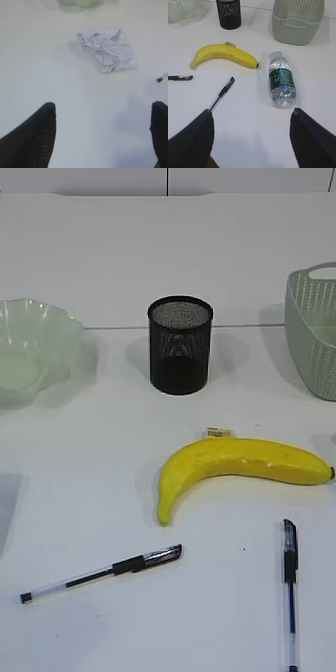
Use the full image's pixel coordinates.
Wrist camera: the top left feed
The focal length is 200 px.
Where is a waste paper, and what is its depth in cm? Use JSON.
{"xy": [107, 49], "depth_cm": 40.0}
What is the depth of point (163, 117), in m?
0.10
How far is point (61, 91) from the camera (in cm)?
41.5
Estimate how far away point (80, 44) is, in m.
0.44
